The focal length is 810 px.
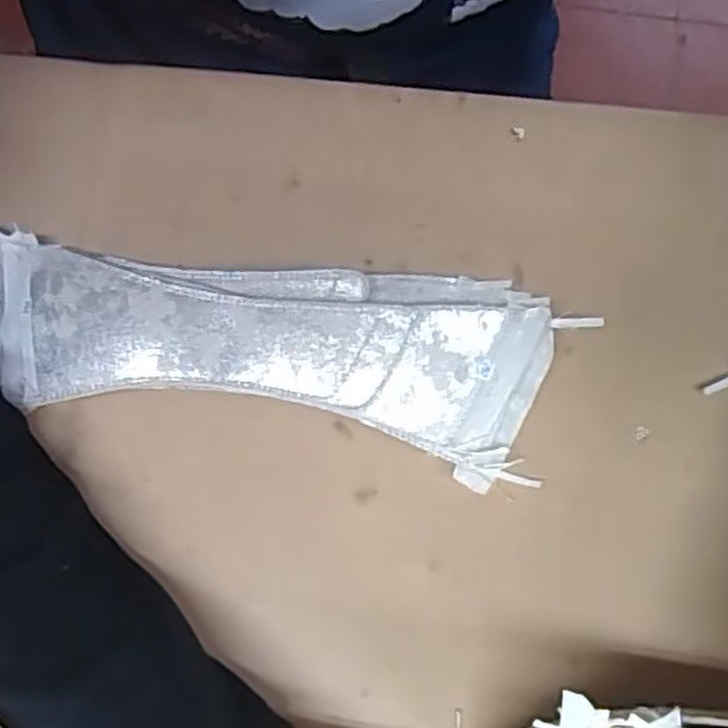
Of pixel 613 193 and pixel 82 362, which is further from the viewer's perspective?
pixel 613 193

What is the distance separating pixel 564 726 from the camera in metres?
0.229

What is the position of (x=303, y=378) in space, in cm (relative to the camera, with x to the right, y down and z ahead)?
(-2.3, 0.6, 30.5)

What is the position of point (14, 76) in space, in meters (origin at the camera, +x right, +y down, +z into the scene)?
(-0.155, -0.127, 0.366)

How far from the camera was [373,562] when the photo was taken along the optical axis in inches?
12.08

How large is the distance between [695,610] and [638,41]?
1188 mm

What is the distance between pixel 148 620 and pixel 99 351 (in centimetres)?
10.3

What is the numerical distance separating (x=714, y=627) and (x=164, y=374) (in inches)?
8.98

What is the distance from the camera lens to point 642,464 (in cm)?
32.2

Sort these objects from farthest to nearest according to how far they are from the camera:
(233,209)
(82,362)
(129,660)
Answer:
1. (233,209)
2. (82,362)
3. (129,660)

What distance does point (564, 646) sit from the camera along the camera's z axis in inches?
11.83

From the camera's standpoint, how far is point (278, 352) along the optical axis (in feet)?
1.004

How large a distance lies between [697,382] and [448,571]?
12.8 cm

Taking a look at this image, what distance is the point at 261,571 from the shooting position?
0.303m

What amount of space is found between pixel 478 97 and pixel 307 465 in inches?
7.13

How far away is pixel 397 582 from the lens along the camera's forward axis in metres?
0.305

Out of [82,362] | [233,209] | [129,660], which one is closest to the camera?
[129,660]

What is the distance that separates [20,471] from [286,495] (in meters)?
0.097

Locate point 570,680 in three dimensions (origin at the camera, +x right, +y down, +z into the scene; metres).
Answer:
(0.077, 0.118, 0.297)

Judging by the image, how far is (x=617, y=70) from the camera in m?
1.306

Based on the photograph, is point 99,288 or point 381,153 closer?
point 99,288

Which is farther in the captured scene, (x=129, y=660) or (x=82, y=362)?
(x=82, y=362)

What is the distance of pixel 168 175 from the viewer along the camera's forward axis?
0.356 metres
